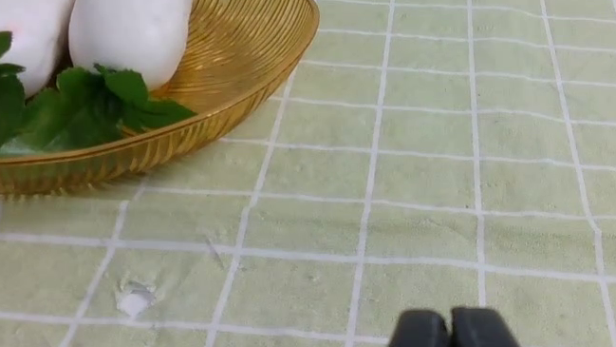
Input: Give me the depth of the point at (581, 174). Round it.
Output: 38 centimeters.
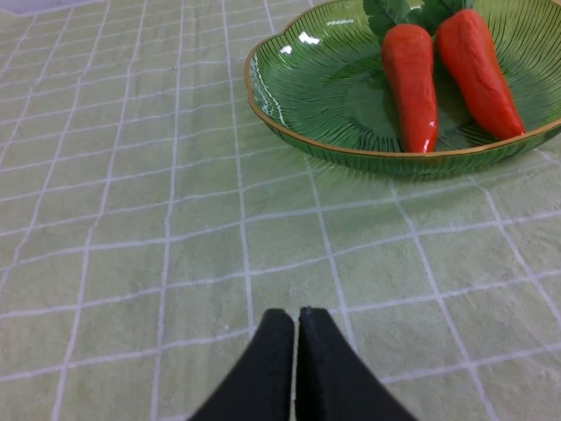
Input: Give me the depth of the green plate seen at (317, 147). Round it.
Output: 32 centimeters.
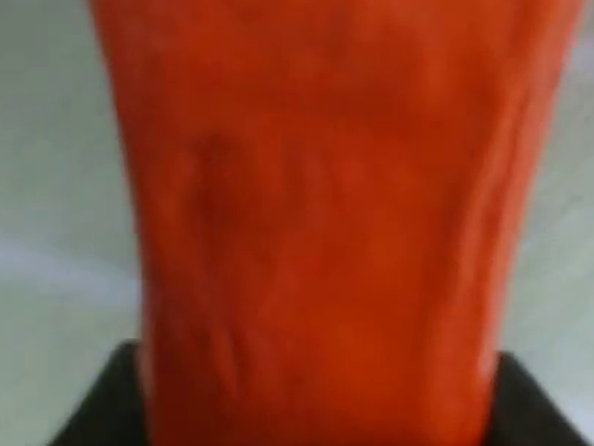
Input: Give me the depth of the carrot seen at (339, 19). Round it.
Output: 7 centimeters.
